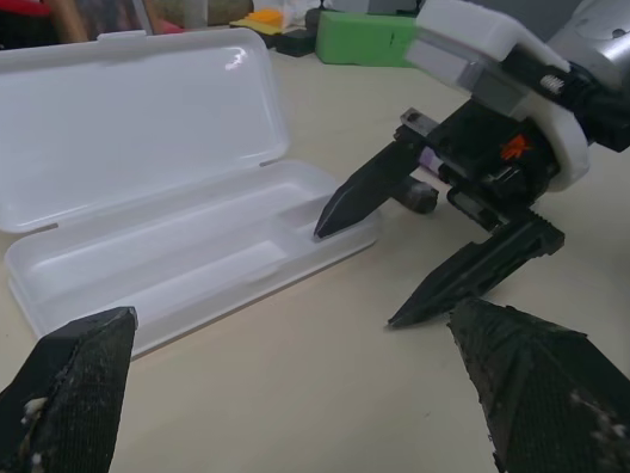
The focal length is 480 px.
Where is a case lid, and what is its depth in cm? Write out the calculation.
Pixel: (63, 133)
Endpoints: (90, 43), (130, 202)
Span in the image = √((130 − 90)² + (202 − 43)²) = 164 px
Actual span ≈ 8.6 cm
Depth = focal length × actual span / span in the image = 480 × 8.6 / 164 = 25.2 cm
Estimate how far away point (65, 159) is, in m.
0.252
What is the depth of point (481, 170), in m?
0.220
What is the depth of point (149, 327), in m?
0.206
